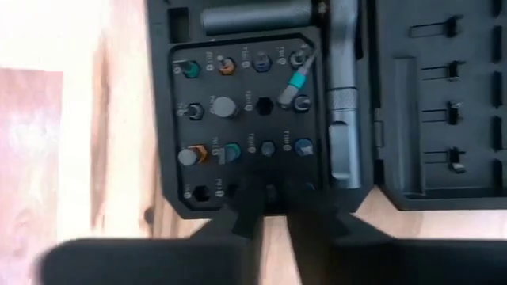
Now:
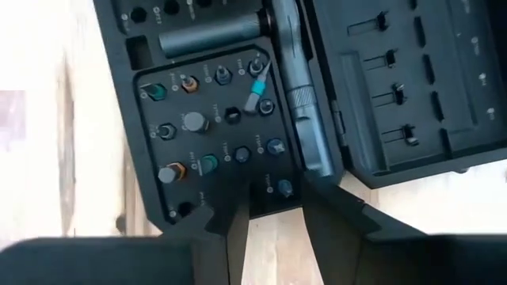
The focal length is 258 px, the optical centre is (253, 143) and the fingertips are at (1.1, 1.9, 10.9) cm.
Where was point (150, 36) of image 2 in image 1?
[193, 10]
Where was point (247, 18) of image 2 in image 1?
[298, 3]
